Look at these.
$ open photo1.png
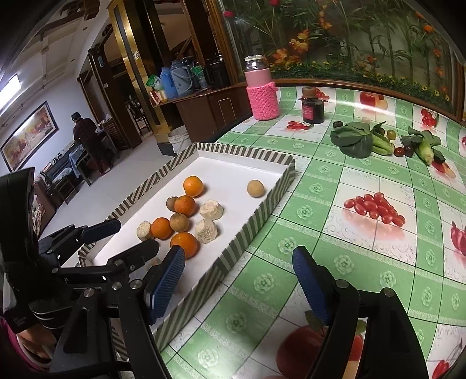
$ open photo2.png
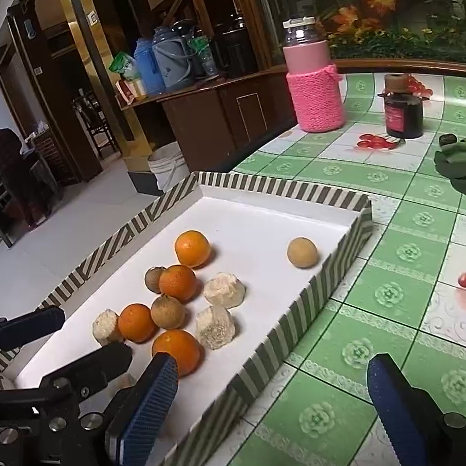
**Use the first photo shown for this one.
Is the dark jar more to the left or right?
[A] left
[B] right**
B

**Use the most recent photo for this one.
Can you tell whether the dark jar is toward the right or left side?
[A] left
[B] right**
B

